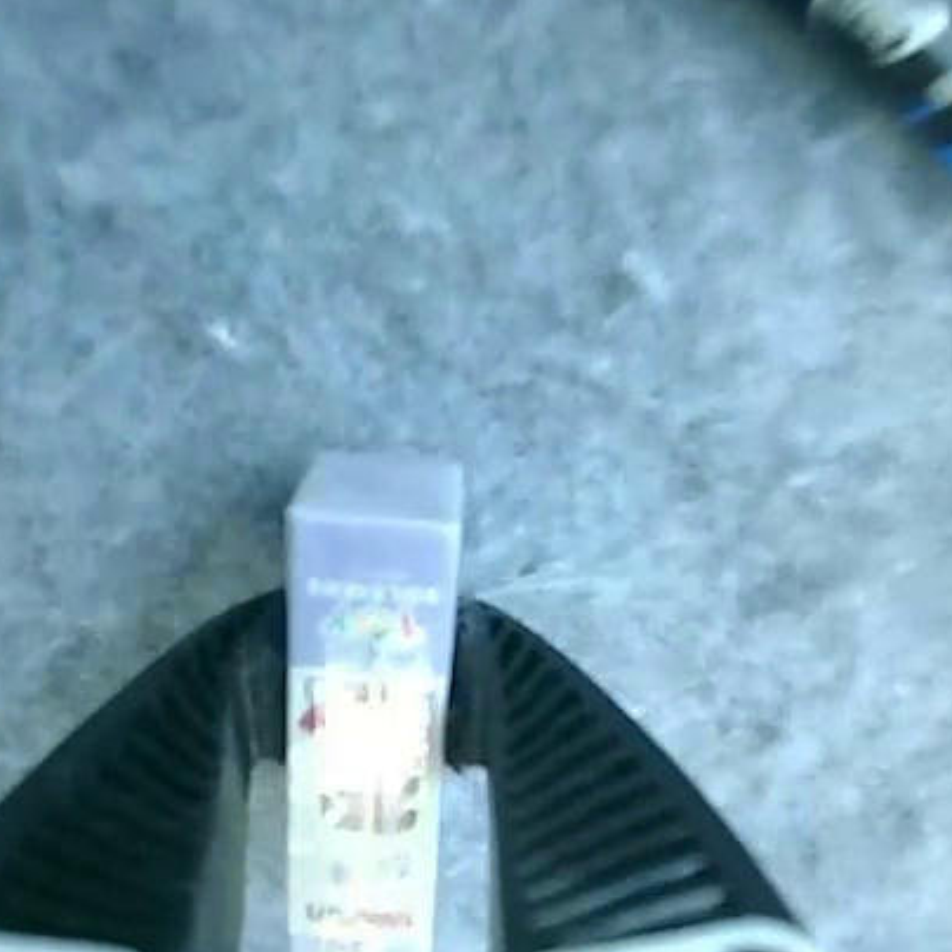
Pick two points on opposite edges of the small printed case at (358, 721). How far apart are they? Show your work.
True size ≈ 1.6 cm
Endpoints: (288, 721), (444, 721)
Apparent size = 444 - 288 = 156 px
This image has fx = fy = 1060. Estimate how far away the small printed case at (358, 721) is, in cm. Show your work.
Depth = focal length * true size / apparent size = 1060 * 1.6 / 156 = 10.9 cm
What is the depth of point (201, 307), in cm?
12.0
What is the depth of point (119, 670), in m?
0.134
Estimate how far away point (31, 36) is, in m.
0.110
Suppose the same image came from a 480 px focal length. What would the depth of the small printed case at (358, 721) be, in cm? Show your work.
Depth = focal length * true size / apparent size = 480 * 1.6 / 156 = 4.9 cm
